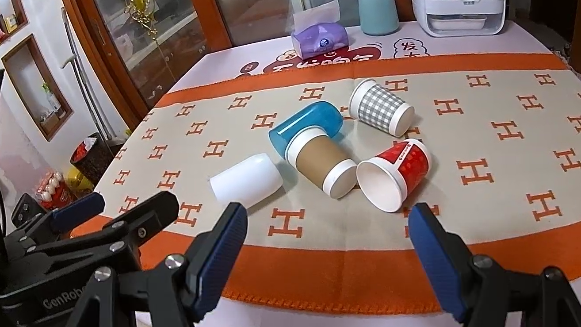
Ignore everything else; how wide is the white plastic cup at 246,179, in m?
The physical width of the white plastic cup at 246,179 comes out to 0.060 meters.
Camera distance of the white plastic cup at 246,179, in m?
Measured from the camera, the white plastic cup at 246,179 is 0.345 meters away.
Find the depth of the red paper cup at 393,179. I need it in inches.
The z-distance from the camera to the red paper cup at 393,179 is 11.1 inches.
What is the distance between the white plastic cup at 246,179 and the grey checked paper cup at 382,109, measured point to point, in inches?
The segment joining the white plastic cup at 246,179 and the grey checked paper cup at 382,109 has a length of 8.6 inches.
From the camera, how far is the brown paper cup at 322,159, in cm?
The brown paper cup at 322,159 sits 33.6 centimeters from the camera.
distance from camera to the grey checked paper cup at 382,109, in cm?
The depth of the grey checked paper cup at 382,109 is 39.4 centimeters.
